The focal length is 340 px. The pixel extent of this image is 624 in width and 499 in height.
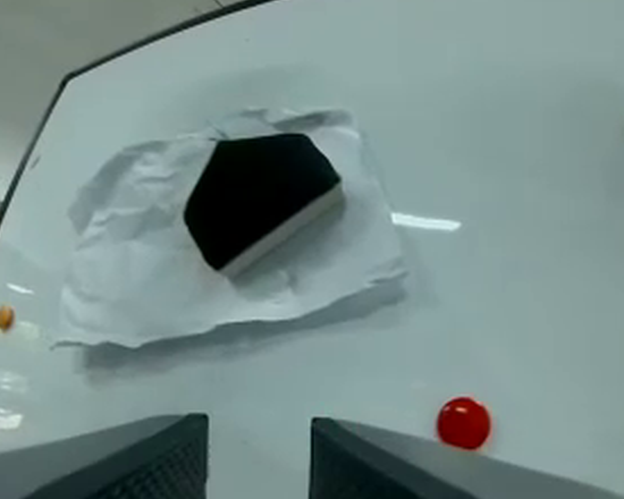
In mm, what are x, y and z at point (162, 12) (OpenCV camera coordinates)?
(-989, -1674, 1947)

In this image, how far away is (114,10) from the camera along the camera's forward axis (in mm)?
1887

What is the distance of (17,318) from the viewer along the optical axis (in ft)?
0.977

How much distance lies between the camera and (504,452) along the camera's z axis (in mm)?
167

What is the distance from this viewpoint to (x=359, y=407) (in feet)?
0.643

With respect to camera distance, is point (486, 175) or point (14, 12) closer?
point (486, 175)

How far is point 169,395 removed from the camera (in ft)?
0.733

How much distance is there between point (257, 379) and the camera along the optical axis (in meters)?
0.216

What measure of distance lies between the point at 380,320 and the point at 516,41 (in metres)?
0.288

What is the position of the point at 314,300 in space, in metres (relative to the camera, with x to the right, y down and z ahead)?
(0.002, 0.033, 0.220)

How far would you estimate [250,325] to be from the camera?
0.232 meters

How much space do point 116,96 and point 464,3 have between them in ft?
1.491

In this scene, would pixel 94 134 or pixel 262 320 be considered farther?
pixel 94 134

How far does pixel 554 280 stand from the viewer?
197mm

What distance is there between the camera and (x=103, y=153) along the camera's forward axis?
36.4 cm

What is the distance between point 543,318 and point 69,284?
0.375m

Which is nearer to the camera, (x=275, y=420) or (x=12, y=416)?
(x=275, y=420)

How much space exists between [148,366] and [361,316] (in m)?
0.166

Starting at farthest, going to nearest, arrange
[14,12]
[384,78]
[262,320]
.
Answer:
[14,12], [384,78], [262,320]

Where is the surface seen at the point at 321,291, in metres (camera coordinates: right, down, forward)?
(0.006, 0.027, 0.223)

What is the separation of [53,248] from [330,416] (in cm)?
34.6

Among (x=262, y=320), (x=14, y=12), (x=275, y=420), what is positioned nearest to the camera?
(x=275, y=420)

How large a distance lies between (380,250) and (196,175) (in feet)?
0.583
